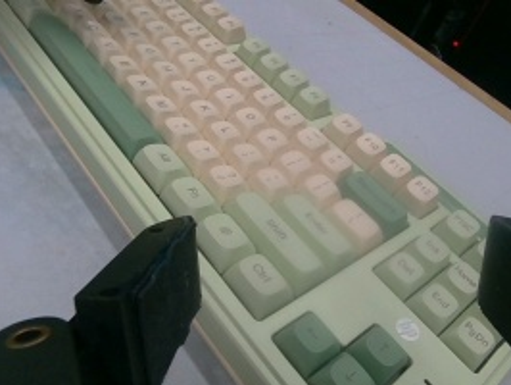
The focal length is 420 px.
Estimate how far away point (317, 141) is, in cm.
21.7
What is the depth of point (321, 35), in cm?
41.8
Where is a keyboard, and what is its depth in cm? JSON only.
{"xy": [365, 355], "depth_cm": 14.7}
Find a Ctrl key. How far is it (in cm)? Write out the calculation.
Position in the image: (254, 280)
Opposite edges: (240, 260), (277, 309)
Apparent span = √((277 - 240)² + (309 - 260)²) = 61 px
Physical span ≈ 2.3 cm
Depth = focal length · physical span / apparent span = 420 · 2.3 / 61 = 15.8 cm
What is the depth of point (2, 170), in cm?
18.4
